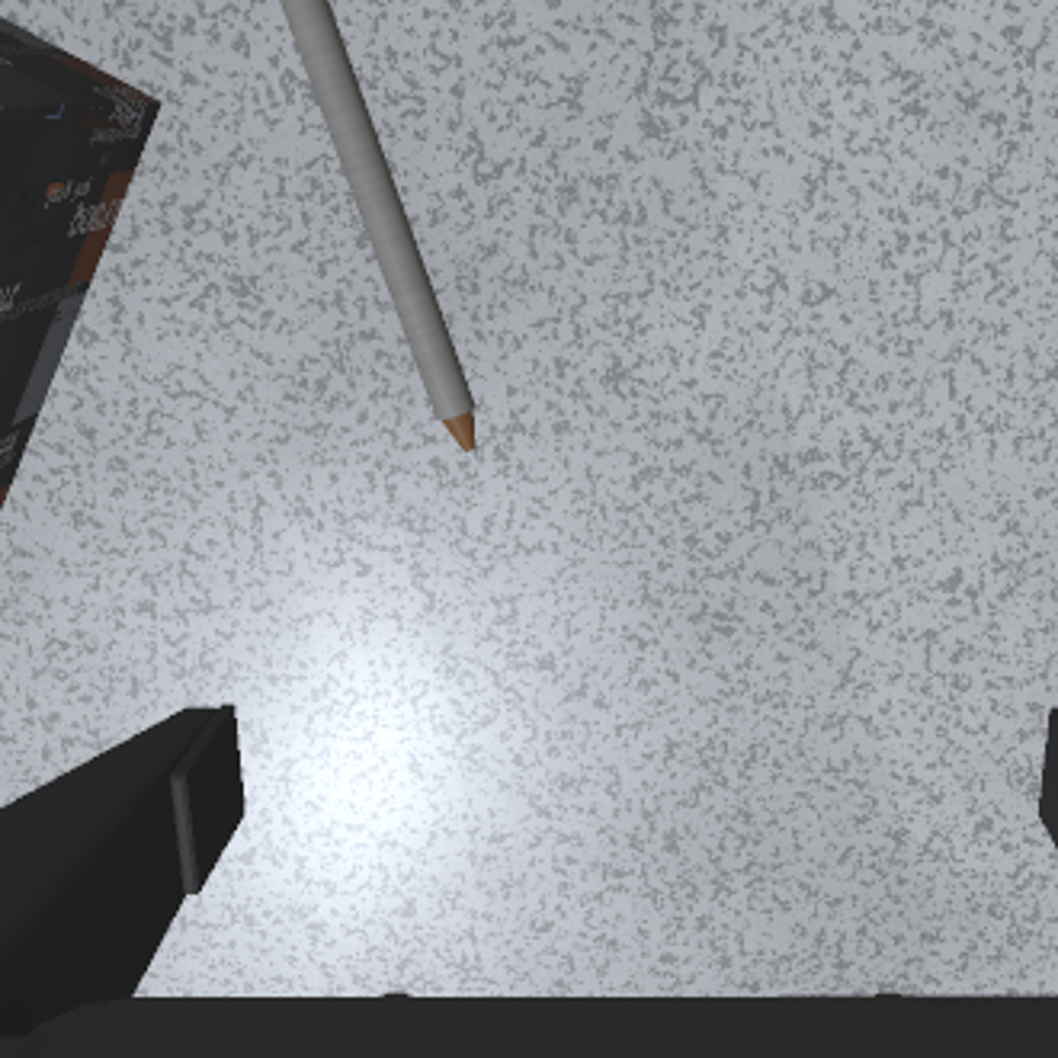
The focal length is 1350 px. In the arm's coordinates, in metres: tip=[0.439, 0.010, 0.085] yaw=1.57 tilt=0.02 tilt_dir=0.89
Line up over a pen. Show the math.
Pen: at (347, 117)
Going straight down, the gripper lands at: (637, 501)
Error right in the picture ≈ -0.051 m
Error up in the picture ≈ 0.071 m
Picture right, in the arm's axes = (cos(yaw), sin(yaw)) = (cos(1.57), sin(1.57)) = (0.001, 1.000)
Picture up, in the arm's axes = (-sin(yaw), cos(yaw)) = (-1.000, 0.001)
Move = error right · picture right + error up · picture up = -0.051 · (0.001, 1.000) + 0.071 · (-1.000, 0.001) = (-0.071, -0.051) m
Target = tip + move = (0.439, 0.010) + (-0.071, -0.051) = (0.368, -0.041) m
Length of the move = √((-0.071)² + (-0.051)²) = 0.087 m
Lined up before moving (within 0.02 m)? 0.087 ≥ 0.02, so no
